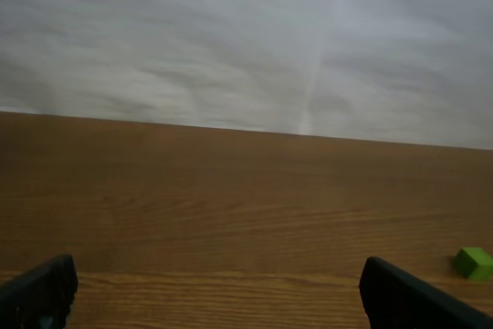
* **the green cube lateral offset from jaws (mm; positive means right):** 293
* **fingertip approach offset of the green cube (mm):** 189
